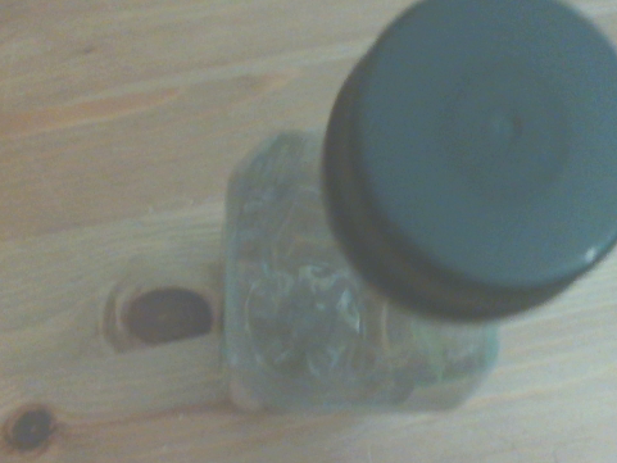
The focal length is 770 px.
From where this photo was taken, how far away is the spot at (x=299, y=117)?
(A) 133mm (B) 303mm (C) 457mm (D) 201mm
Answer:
B
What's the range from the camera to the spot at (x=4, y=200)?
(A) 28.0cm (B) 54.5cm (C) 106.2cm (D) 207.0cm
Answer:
A
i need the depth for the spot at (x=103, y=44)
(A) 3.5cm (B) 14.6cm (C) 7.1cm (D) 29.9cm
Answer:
D
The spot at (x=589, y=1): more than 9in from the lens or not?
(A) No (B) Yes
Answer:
B
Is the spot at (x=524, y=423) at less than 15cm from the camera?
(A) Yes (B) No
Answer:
B
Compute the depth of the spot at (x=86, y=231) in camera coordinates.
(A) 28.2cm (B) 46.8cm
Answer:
A
